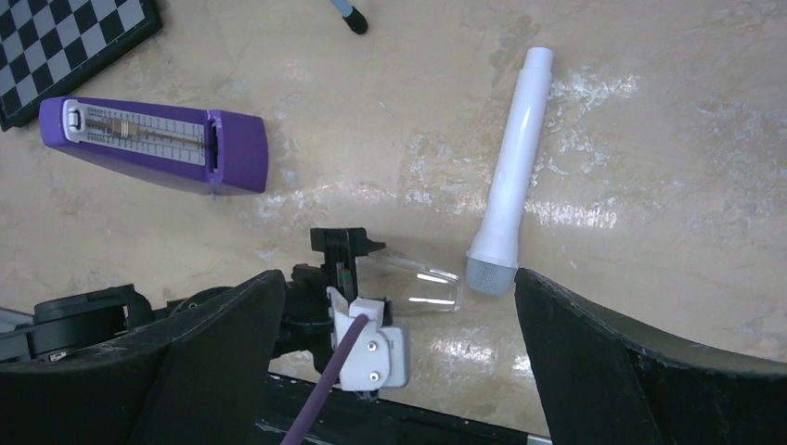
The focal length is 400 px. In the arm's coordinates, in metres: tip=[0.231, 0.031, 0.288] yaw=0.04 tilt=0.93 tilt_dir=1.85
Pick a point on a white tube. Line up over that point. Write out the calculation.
White tube: pixel (512, 158)
Where the gripper would land: (474, 276)
Offset right in the picture: about 0.036 m
Offset up in the picture: about 0.109 m
Picture right, in the arm's axes = (cos(yaw), sin(yaw)) = (cos(0.04), sin(0.04)) = (0.999, 0.040)
Picture up, in the arm's axes = (-sin(yaw), cos(yaw)) = (-0.040, 0.999)
Move = offset right * picture right + offset up * picture up = 0.036 * (0.999, 0.040) + 0.109 * (-0.040, 0.999) = (0.032, 0.110) m
Target = tip + move = (0.231, 0.031) + (0.032, 0.110) = (0.263, 0.141) m
Distance to move = sqrt(0.032^2 + 0.110^2) = 0.115 m
Already lined up (within 0.02 m)? 0.115 >= 0.02, so no
